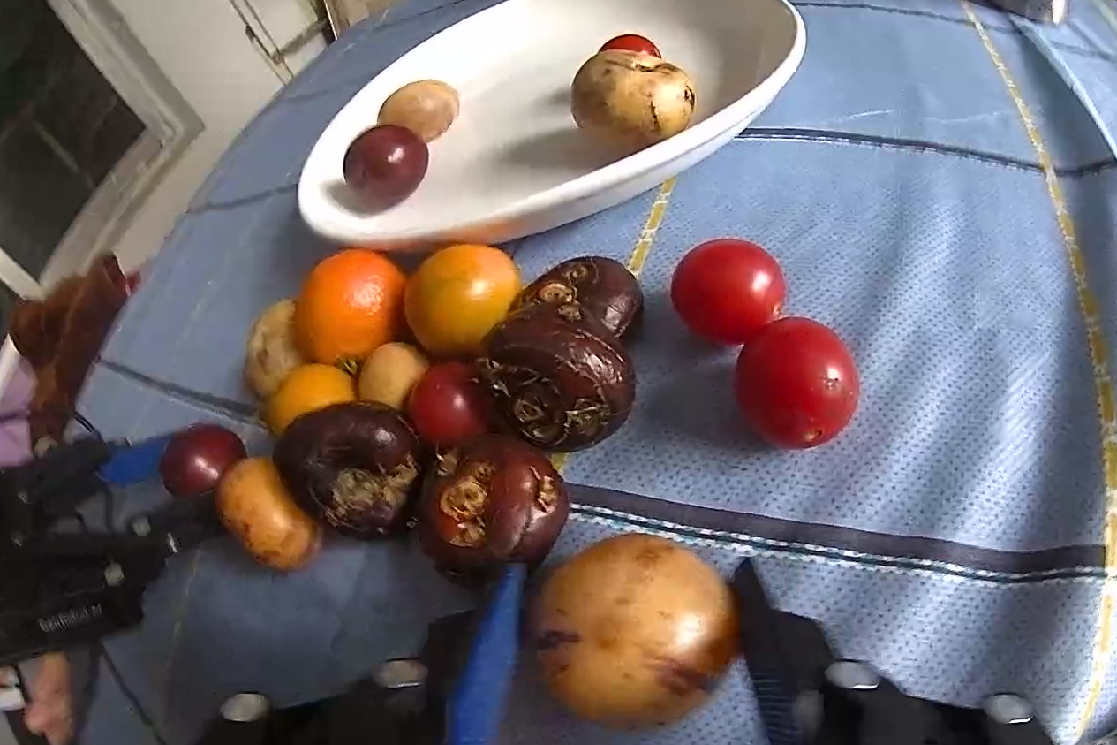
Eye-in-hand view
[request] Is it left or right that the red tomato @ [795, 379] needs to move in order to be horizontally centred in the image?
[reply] left
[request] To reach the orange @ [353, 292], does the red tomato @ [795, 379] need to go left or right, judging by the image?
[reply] left
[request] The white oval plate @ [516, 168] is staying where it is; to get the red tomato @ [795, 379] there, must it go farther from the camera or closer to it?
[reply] farther
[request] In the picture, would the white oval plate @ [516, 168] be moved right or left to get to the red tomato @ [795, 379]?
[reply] right
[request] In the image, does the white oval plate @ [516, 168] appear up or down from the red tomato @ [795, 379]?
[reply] up
